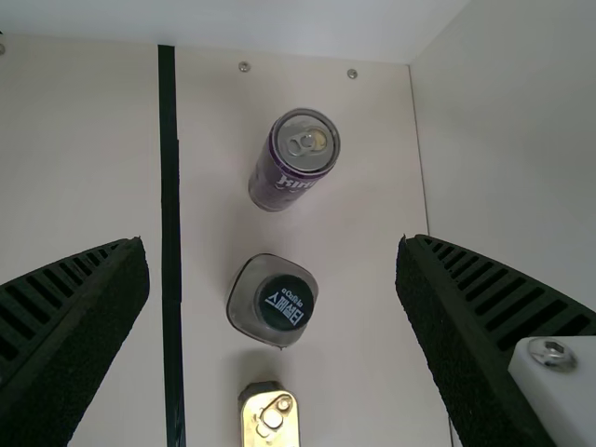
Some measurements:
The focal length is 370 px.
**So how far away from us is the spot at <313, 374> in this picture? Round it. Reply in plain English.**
The spot at <313, 374> lies at roughly 0.40 metres from the camera.

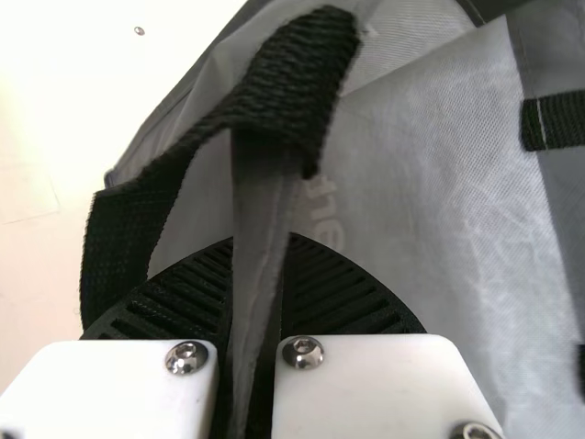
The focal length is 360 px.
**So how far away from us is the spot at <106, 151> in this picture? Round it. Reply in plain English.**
The spot at <106, 151> lies at roughly 0.46 metres from the camera.

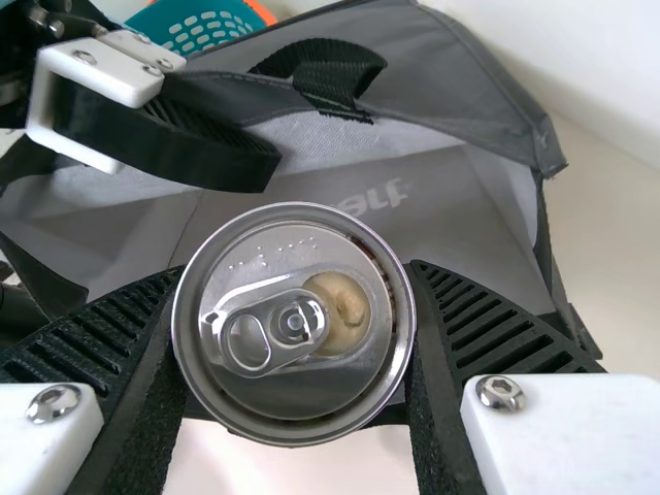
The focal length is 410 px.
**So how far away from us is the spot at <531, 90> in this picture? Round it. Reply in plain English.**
The spot at <531, 90> lies at roughly 0.45 metres from the camera.

